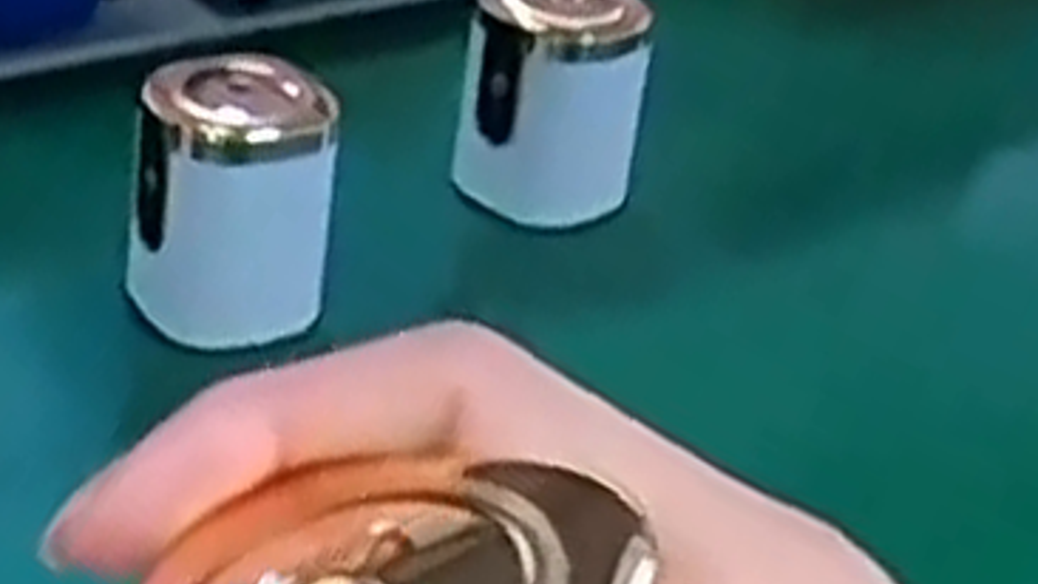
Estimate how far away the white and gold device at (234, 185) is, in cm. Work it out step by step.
Opposite edges: (232, 53), (232, 351)
Actual size: about 9.0 cm
Size in the image = 351 - 53 = 298 px
Focal length: about 1980 px
Depth = focal length * actual size / size in the image = 1980 * 9.0 / 298 = 59.8 cm
